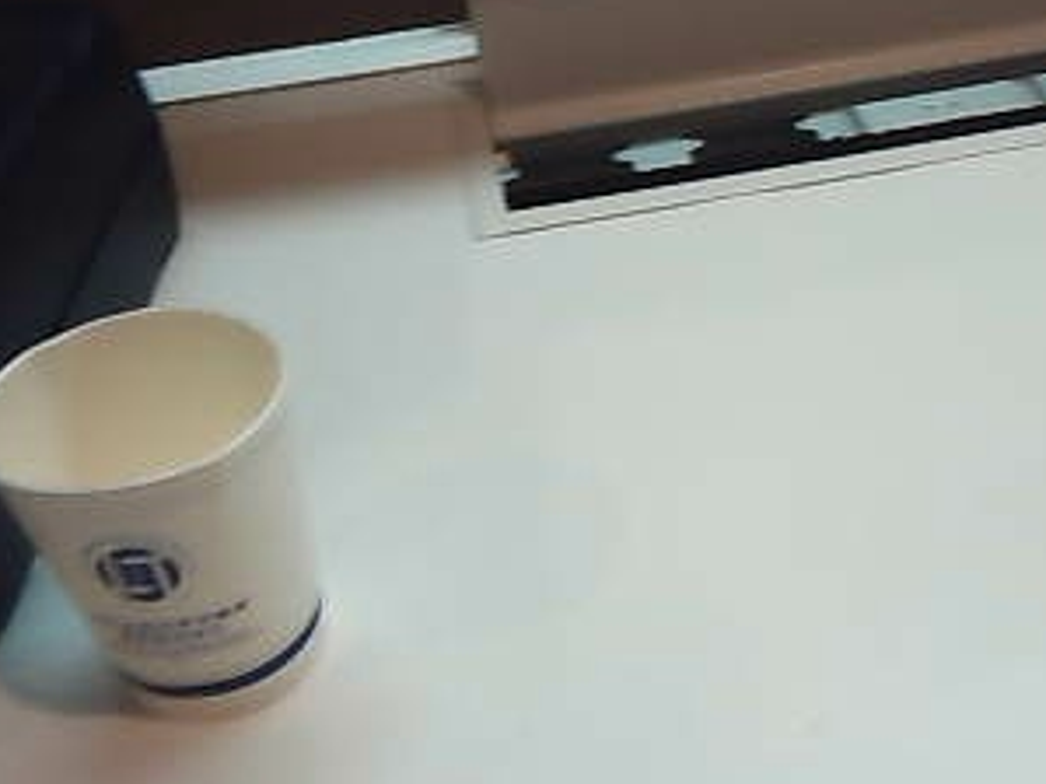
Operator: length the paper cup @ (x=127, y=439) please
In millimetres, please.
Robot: Maybe 98 millimetres.
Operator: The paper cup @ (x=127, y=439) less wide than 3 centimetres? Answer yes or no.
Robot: no
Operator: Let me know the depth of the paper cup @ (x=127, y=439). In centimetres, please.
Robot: Close to 40 centimetres.
